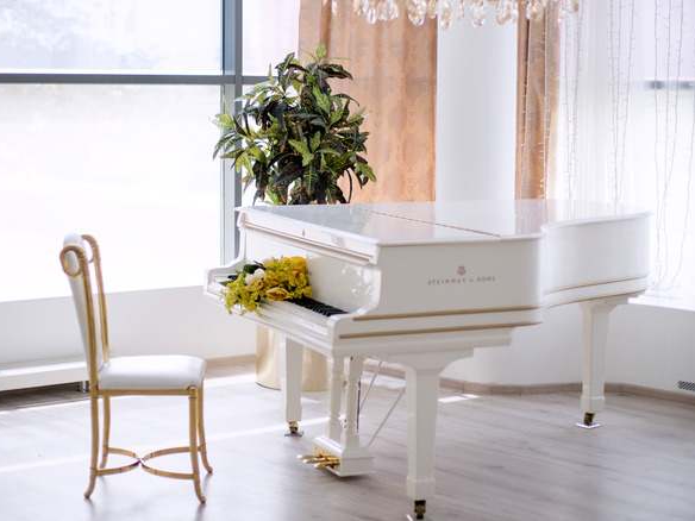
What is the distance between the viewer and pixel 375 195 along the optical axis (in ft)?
21.4

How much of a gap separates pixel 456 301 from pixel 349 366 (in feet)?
2.37

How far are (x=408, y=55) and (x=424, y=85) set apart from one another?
20cm

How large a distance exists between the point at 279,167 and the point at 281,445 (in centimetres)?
144

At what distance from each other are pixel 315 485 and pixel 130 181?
2.73 meters

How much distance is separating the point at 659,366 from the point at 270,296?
2.59 metres

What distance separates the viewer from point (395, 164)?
6.51 meters

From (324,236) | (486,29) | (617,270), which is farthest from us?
(486,29)

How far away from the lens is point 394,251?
367 cm

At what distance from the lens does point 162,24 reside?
20.8 ft

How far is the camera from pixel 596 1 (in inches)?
234

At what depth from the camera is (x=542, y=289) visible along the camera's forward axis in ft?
13.0

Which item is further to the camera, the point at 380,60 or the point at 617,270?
the point at 380,60

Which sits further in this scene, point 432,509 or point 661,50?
point 661,50

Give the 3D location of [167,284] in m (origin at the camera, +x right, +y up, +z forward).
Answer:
(-1.05, -0.14, 6.35)

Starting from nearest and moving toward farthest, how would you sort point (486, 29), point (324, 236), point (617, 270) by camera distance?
1. point (324, 236)
2. point (617, 270)
3. point (486, 29)

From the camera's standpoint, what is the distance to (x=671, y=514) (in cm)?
412

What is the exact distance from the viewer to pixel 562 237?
4.37 metres

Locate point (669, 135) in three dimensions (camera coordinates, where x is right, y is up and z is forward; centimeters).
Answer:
(171, 67, 580)

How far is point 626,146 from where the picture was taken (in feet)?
19.6

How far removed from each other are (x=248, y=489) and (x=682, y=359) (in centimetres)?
262

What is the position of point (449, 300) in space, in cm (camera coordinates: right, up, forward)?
(35, -14, 376)
